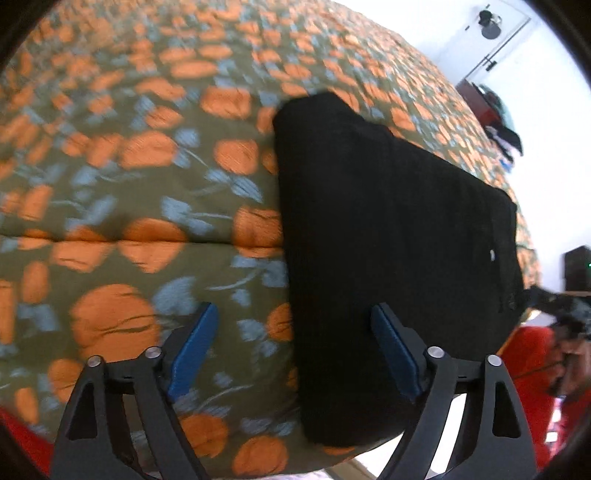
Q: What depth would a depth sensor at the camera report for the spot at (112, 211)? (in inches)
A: 4.6 in
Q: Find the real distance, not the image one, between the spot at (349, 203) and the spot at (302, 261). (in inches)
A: 1.9 in
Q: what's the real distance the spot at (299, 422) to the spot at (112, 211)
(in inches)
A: 7.5 in
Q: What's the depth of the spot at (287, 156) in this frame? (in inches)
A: 6.3 in
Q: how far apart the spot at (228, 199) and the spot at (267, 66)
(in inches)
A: 9.2 in
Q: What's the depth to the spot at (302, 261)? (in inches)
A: 5.4 in
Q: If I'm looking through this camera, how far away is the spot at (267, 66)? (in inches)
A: 9.6 in
